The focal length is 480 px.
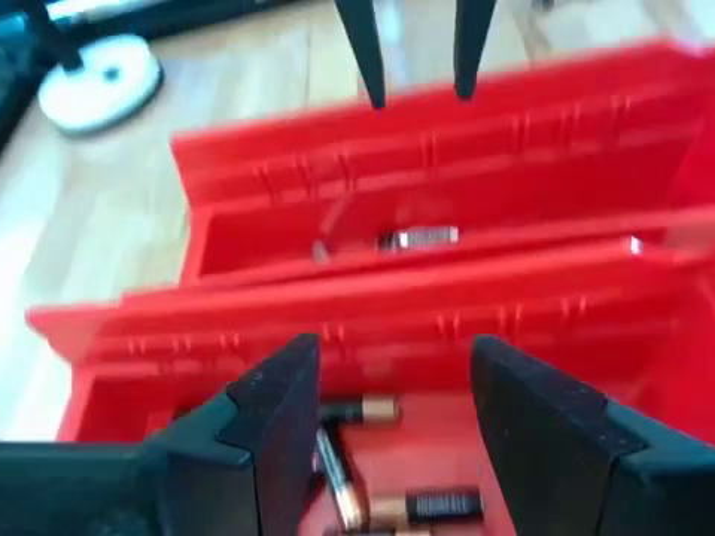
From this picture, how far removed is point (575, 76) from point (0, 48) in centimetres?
376.6

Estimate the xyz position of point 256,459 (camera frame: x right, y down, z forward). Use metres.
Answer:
(-0.014, 0.026, 0.064)

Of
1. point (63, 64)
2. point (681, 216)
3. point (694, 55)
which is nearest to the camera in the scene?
point (681, 216)

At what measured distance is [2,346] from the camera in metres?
0.336

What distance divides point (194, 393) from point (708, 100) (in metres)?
0.294

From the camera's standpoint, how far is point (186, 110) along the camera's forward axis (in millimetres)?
457

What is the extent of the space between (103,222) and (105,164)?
7.8cm

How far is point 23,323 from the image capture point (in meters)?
0.345

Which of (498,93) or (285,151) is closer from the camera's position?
(498,93)

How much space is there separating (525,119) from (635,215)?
10.1 cm

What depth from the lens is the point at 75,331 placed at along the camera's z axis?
20.9 cm

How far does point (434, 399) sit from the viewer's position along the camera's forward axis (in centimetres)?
24.4

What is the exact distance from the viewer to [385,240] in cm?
30.2

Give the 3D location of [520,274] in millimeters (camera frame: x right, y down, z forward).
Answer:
(57, 2, 171)

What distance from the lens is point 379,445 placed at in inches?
9.38

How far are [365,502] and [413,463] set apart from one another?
0.029 metres

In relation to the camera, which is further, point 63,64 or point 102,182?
point 63,64

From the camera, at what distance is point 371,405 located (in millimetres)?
237

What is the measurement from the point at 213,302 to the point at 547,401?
14.4 centimetres

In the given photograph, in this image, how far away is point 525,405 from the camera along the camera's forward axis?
8.0 cm

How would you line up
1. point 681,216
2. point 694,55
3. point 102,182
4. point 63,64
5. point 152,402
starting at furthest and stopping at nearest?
point 63,64
point 102,182
point 152,402
point 694,55
point 681,216

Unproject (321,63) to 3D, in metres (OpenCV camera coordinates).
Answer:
(-0.035, -0.192, 0.453)

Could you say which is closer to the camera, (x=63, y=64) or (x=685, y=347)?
(x=685, y=347)
